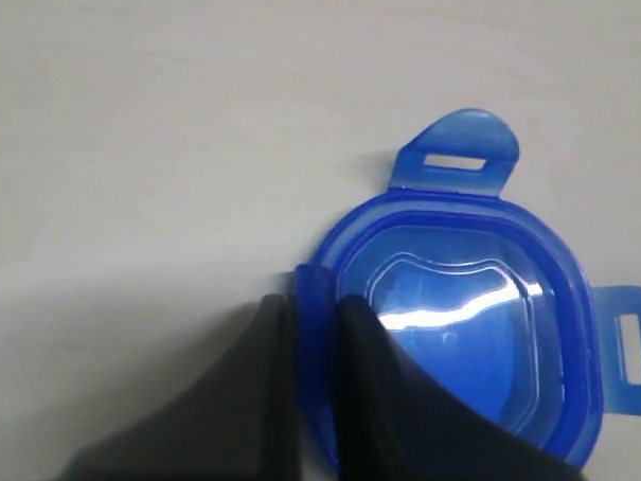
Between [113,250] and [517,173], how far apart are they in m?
0.126

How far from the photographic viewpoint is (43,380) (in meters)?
0.119

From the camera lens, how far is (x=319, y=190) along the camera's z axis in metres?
0.149

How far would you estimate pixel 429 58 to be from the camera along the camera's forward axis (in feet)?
0.565

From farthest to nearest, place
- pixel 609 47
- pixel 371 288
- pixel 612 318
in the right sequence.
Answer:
pixel 609 47
pixel 612 318
pixel 371 288

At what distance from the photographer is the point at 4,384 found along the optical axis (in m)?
0.116

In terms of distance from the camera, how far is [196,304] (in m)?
0.132

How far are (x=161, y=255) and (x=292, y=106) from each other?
0.190ft

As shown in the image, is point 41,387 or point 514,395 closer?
point 41,387

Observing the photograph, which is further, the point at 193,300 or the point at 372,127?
the point at 372,127

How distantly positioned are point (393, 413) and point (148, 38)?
12.2 centimetres

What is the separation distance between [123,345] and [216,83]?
2.96 inches

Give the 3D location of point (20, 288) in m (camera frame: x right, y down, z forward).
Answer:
(-0.069, 0.011, 0.121)

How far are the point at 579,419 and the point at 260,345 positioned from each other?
0.328 feet

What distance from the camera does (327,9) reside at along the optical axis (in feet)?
0.540

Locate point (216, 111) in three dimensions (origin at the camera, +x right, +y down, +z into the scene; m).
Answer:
(-0.029, -0.036, 0.145)

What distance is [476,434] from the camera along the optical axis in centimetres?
6.8

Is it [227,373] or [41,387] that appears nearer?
[227,373]

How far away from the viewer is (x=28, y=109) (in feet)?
0.428

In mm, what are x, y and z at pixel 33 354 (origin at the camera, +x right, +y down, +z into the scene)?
(-64, 25, 119)

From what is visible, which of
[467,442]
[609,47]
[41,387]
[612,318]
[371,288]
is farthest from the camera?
[609,47]

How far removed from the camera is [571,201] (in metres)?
0.177

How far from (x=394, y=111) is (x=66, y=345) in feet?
0.368
